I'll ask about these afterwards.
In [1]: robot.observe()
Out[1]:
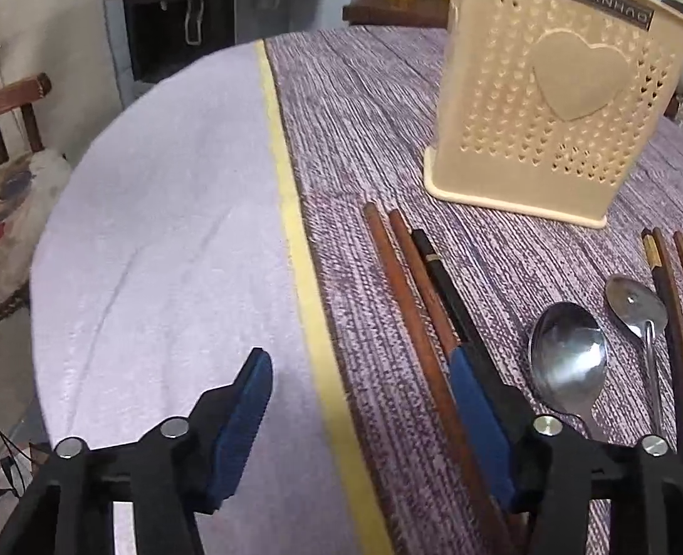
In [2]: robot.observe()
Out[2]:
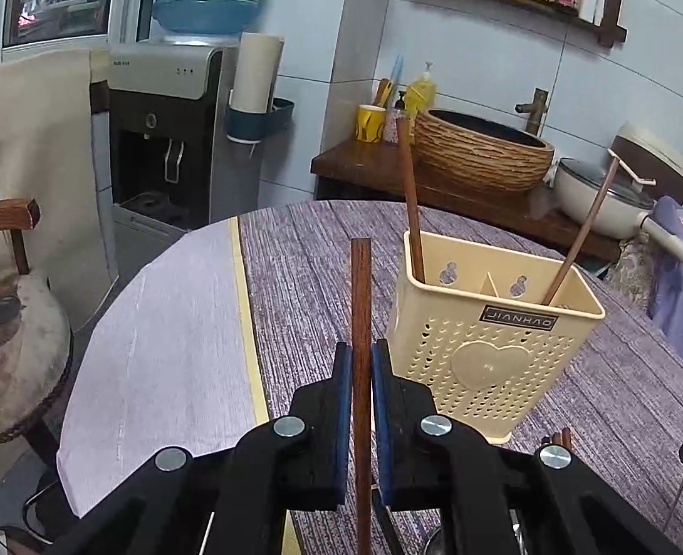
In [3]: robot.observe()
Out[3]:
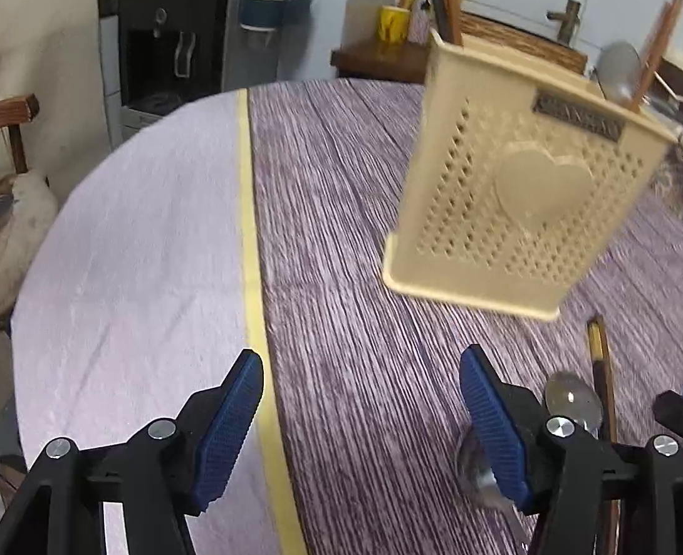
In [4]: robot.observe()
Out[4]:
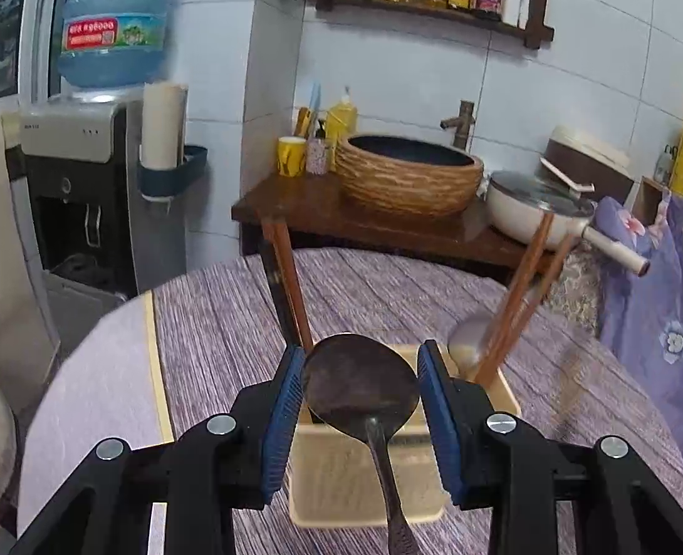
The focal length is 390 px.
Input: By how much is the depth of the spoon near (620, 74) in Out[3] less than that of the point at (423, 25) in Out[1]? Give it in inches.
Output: 20.1 inches
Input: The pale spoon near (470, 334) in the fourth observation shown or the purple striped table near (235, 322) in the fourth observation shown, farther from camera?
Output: the purple striped table
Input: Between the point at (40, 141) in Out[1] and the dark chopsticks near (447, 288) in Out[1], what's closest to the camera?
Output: the dark chopsticks near (447, 288) in Out[1]
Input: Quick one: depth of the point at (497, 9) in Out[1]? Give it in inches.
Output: about 5.2 inches
